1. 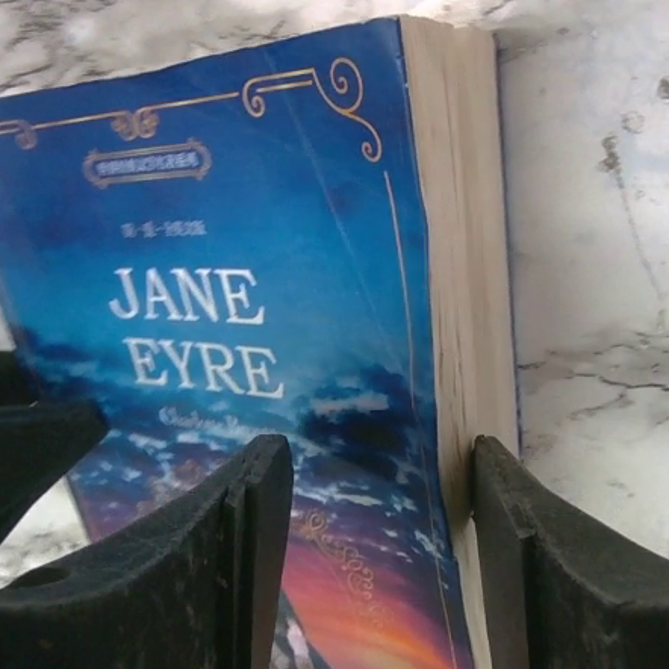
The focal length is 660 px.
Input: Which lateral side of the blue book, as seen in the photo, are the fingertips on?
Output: right
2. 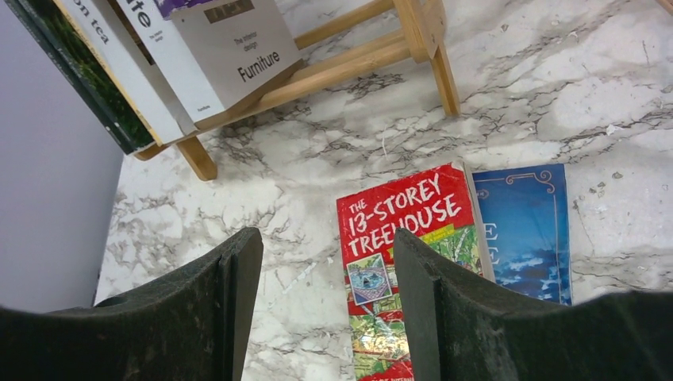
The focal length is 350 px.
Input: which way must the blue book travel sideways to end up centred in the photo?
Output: left
